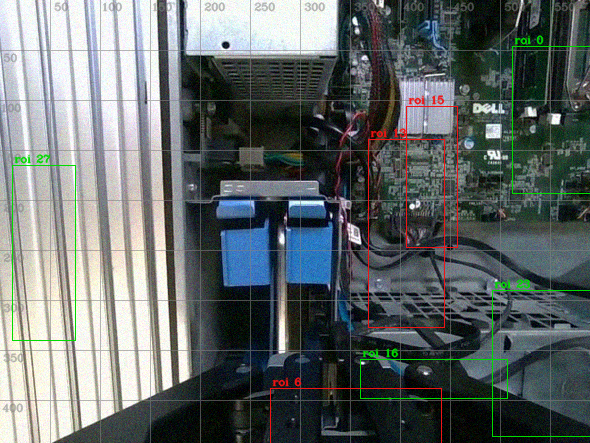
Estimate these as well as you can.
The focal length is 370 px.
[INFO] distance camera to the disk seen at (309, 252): 6.6 in
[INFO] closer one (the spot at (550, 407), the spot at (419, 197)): The spot at (550, 407)
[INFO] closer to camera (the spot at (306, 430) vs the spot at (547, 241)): The spot at (306, 430)
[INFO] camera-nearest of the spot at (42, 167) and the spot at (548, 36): The spot at (548, 36)
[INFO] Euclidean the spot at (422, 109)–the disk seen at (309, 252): 7.4 in
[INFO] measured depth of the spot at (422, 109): 11.4 in
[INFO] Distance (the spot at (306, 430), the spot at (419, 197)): 10.2 in
